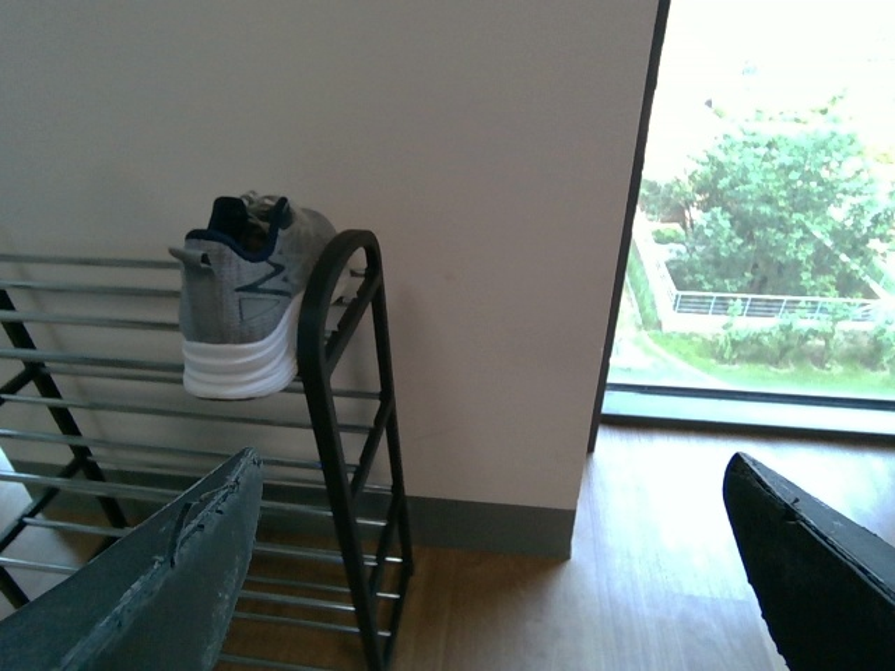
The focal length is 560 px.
### What is the fingertip distance to the grey sneaker? Reply in plain English.
12.8in, roughly.

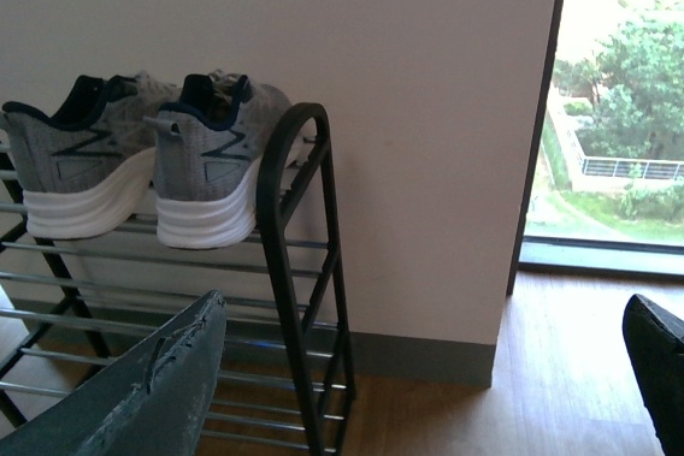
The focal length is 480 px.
### What is the fingertip distance to the grey sneaker seen at [84, 160]? Reply in plain English.
15.1in, roughly.

